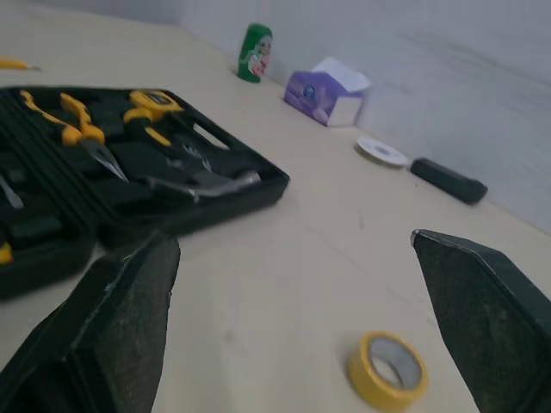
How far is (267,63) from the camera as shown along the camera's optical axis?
2.497 feet

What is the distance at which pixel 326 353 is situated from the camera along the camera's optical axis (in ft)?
0.75

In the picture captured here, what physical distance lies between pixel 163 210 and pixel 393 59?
58.4 centimetres

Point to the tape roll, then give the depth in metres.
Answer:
[387,369], 0.212 metres

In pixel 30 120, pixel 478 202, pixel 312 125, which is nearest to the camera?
pixel 30 120

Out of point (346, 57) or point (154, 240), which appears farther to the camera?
point (346, 57)

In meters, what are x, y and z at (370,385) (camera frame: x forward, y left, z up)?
(0.205, -0.058, -0.111)

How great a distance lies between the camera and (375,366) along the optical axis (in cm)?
21.0

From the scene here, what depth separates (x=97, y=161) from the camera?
28.1 cm

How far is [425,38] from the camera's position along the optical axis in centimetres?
62.0

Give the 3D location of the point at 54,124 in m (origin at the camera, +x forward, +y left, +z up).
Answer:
(0.299, 0.196, 0.071)

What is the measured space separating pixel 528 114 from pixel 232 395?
625mm

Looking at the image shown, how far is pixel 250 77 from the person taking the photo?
0.75 m

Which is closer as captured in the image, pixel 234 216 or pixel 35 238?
pixel 35 238

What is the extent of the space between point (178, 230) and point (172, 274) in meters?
0.17

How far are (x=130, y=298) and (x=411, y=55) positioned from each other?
0.71m

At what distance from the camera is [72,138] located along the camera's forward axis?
292 millimetres

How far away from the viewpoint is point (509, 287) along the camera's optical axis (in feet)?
0.21
